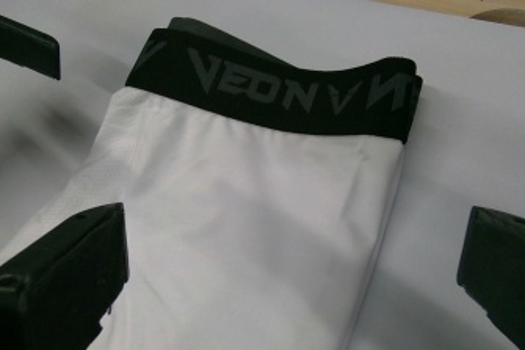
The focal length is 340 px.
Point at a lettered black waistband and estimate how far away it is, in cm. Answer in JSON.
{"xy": [356, 101], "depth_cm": 15.0}
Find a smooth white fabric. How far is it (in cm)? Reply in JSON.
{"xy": [257, 201], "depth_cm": 16.9}
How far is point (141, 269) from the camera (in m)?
0.17
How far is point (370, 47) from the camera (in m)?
0.20
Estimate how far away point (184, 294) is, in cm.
16.0
